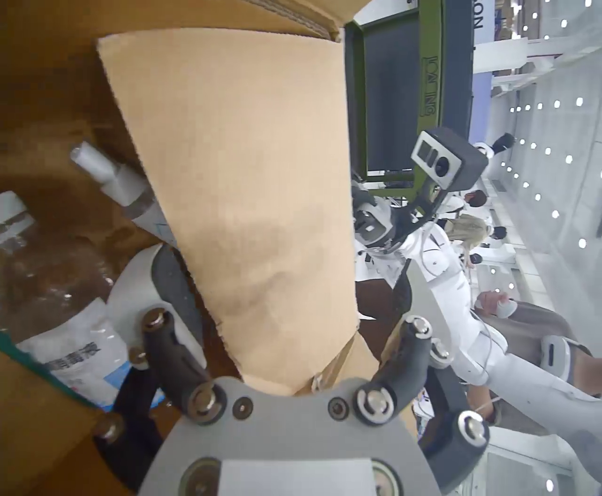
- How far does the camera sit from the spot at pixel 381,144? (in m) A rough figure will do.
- About 1.14 meters
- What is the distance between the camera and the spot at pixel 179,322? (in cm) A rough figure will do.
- About 8 centimeters
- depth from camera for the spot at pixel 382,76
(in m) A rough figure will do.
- About 0.99 meters
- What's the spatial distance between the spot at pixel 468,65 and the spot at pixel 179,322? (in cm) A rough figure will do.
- About 143 centimeters
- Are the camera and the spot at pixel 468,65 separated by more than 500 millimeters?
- Yes
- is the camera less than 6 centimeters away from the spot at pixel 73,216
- No
